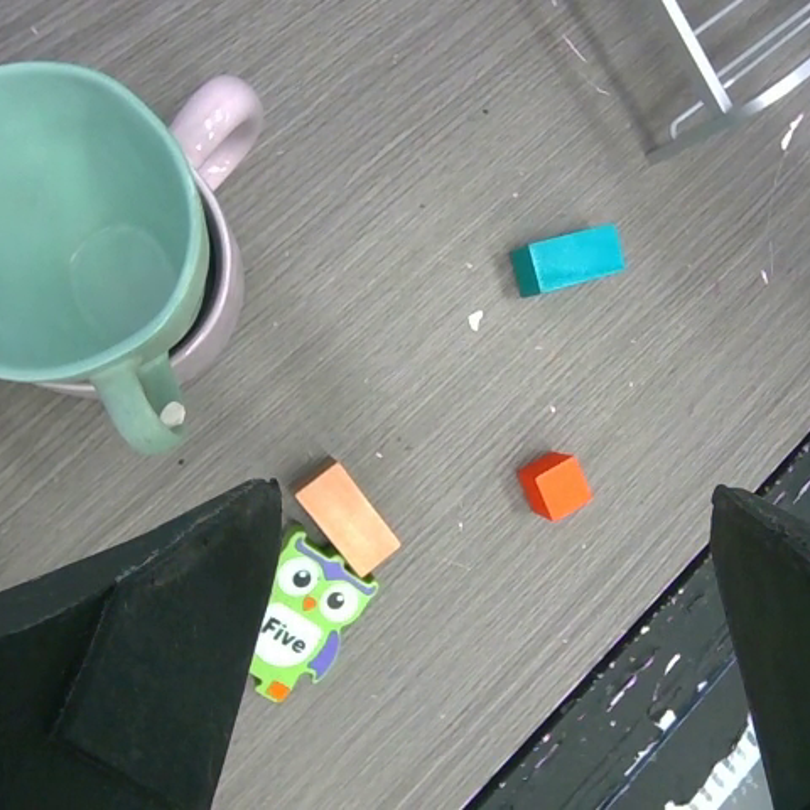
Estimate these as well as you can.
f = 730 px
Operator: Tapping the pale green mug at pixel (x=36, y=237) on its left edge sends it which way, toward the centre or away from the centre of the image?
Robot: toward the centre
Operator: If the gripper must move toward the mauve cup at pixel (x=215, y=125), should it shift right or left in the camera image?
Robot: left
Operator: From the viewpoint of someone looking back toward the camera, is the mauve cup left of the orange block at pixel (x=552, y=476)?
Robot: no
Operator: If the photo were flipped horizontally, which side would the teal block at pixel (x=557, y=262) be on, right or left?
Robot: left
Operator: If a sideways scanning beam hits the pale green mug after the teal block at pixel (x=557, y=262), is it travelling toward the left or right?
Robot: left
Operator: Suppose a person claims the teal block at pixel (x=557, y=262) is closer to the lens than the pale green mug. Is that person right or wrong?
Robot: wrong
